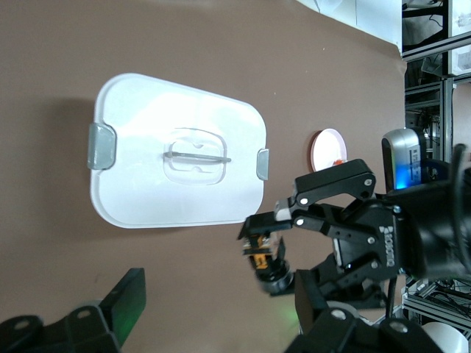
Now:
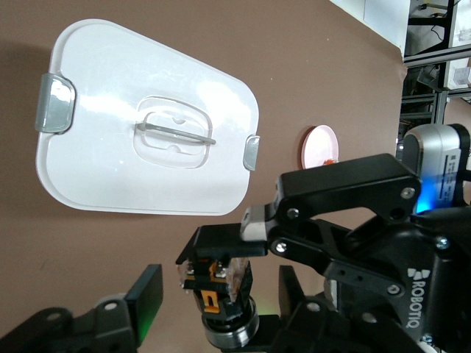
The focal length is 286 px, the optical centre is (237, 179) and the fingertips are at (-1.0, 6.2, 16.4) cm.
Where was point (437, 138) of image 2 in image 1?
[401, 139]
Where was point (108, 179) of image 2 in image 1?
[147, 201]
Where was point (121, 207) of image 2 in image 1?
[158, 223]
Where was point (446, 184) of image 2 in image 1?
[414, 169]
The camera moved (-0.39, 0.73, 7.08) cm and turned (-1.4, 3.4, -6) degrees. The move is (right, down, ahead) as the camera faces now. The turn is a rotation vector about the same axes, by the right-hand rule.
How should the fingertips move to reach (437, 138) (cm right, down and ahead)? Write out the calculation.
In image 1: (401, 139)
Lens distortion: small
Without the rotation = (401, 139) rotated by (1.4, -3.4, 6) degrees = (383, 149)
Parallax in x = 383 - 437 = -54 px
Pixels from centre = 383 - 237 = 146 px
Depth = (focal length × move right - pixels from centre × move ahead) / parallax = (286 × (-0.39) - 146 × 7.08) / (-54) = (-111.54 - 1033.68) / (-54) = -1145.22 / (-54) = 21.2 cm
Right of the camera ≈ 15.0 cm
Down from the camera ≈ -3.1 cm
Offset = (right, down, depth) - fingertips = (15.0, -3.1, 21.2) - (-1.0, 6.2, 16.4) = (16.0, -9.3, 4.8) cm
Would the fingertips close on that exact spot? no
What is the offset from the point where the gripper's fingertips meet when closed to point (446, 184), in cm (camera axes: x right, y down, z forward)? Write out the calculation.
In image 1: (414, 169)
Lens distortion: small
Without the rotation = (414, 169) rotated by (1.4, -3.4, 6) degrees = (392, 180)
Parallax in x = 392 - 446 = -54 px
Pixels from centre = 392 - 237 = 155 px
Depth = (focal length × move right - pixels from centre × move ahead) / parallax = (286 × (-0.39) - 155 × 7.08) / (-54) = (-111.54 - 1097.4) / (-54) = -1208.94 / (-54) = 22.4 cm
Right of the camera = (x - centre x) × depth / focal length = (446 - 237) × 22.4 / 286 = 16.4 cm
Down from the camera = (y - centre y) × depth / focal length = (184 - 179) × 22.4 / 286 = 0.4 cm
Offset = (right, down, depth) - fingertips = (16.4, 0.4, 22.4) - (-1.0, 6.2, 16.4) = (17.4, -5.8, 6.0) cm
Would the fingertips close on that exact spot? no
